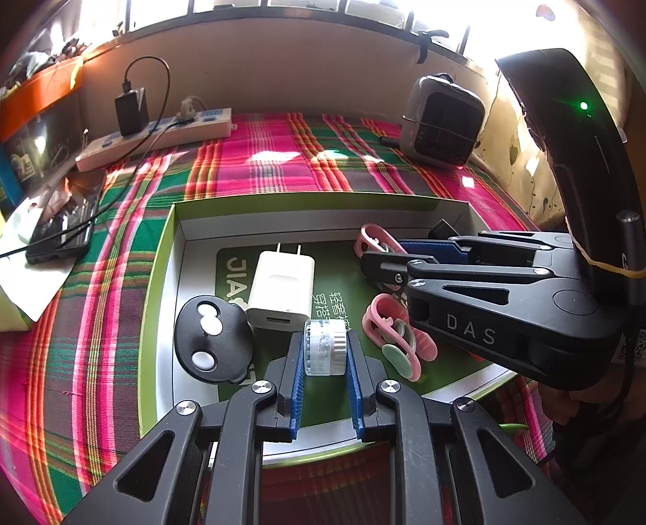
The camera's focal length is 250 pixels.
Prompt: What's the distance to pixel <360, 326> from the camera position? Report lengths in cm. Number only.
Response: 14.2

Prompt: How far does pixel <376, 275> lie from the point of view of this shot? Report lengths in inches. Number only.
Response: 5.9

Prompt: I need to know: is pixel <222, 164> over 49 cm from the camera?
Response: No.

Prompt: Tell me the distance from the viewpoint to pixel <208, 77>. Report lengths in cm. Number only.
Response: 31.0

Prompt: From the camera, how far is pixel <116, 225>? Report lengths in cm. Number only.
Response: 16.2

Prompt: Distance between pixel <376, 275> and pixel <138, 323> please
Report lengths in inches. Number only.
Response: 6.0

